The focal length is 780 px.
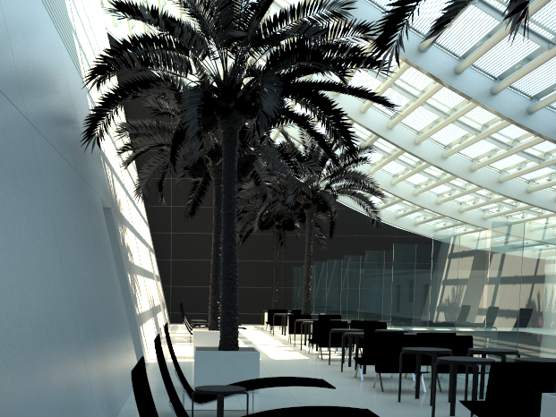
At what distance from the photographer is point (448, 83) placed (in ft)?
63.2

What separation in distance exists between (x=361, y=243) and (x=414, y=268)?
19.9 metres

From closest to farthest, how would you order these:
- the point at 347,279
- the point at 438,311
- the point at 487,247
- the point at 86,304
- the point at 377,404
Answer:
the point at 86,304
the point at 377,404
the point at 487,247
the point at 438,311
the point at 347,279

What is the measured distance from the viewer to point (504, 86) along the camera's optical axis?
18681mm

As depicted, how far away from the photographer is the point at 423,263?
17383 mm

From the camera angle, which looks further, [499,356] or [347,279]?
[347,279]

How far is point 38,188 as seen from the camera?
24.8 feet

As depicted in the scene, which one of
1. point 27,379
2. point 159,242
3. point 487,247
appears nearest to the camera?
point 27,379

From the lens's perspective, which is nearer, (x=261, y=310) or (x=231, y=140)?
(x=231, y=140)

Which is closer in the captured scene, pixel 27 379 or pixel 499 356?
pixel 27 379

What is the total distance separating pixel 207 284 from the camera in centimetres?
3679

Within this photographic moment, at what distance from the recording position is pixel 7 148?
6.51m

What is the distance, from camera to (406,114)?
23399mm

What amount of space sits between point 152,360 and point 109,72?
311 inches

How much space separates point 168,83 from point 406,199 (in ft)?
66.7

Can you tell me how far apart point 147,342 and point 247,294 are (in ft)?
63.2

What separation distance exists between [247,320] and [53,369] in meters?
31.0

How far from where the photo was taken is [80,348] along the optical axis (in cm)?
770

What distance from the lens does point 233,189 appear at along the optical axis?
12555 millimetres

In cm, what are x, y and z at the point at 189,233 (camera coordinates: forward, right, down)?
(3697, -412, 110)

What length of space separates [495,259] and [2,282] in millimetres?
8819

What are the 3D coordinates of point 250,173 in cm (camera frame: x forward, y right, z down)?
(1989, -69, -84)

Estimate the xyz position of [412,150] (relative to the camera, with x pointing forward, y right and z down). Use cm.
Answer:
(2531, 406, -166)
